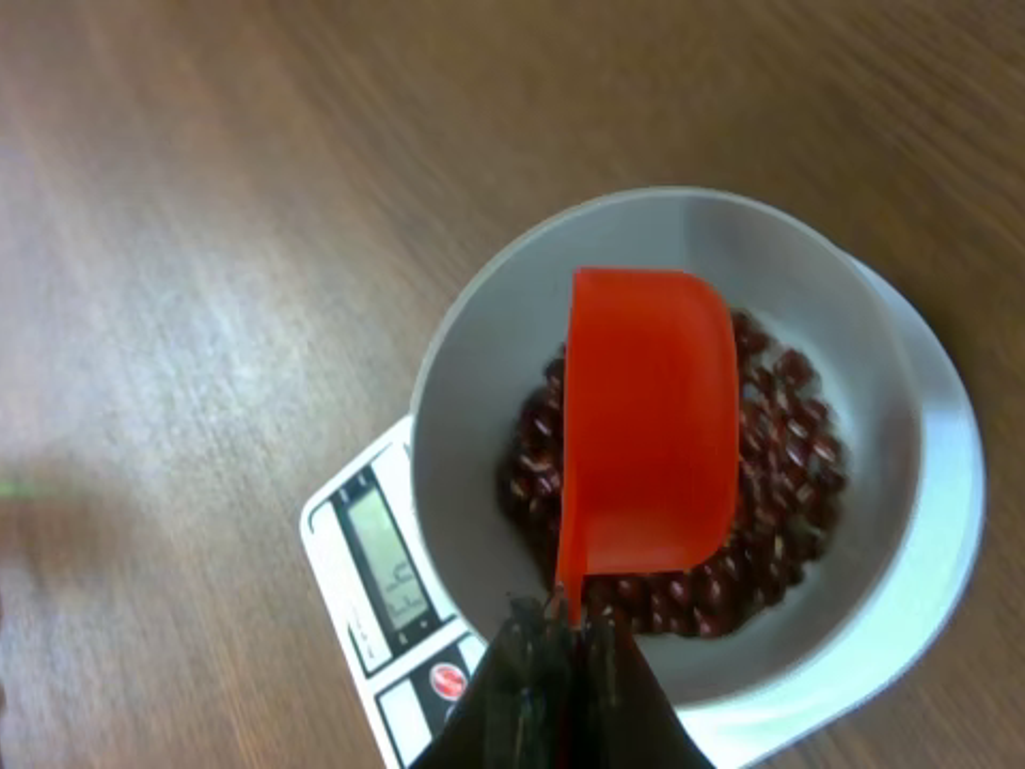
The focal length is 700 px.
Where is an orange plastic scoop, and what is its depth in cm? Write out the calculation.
Position in the image: (650, 449)
Edge pixels: (645, 571), (656, 272)
Size in the image = √((656 - 645)² + (571 - 272)²) = 299 px
Real size ≈ 5.3 cm
Distance = focal length × real size / size in the image = 700 × 5.3 / 299 = 12.4 cm
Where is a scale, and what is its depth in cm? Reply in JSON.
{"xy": [413, 648], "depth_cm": 23.9}
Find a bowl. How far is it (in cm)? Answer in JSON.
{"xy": [712, 233], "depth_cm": 17.6}
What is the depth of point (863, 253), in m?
0.237
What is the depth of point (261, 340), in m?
0.327
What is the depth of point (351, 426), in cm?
29.5
